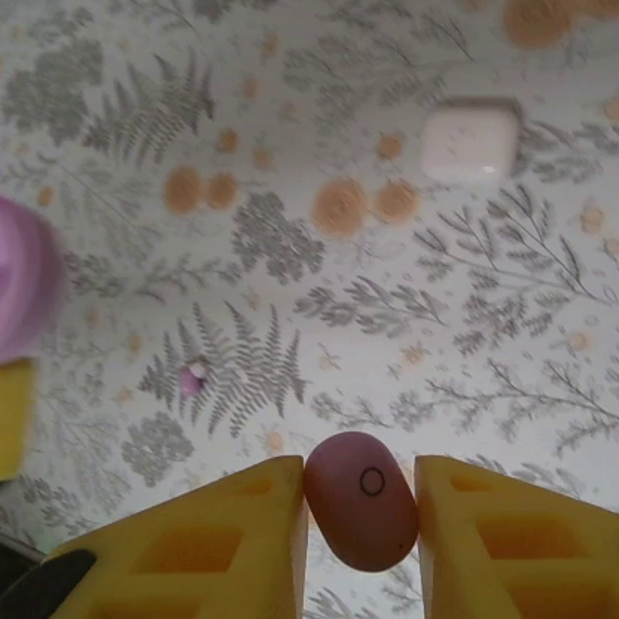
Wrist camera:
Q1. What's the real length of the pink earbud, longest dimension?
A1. about 21 mm

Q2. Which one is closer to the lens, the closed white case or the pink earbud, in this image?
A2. the pink earbud

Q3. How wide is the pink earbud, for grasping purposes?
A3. about 15 mm

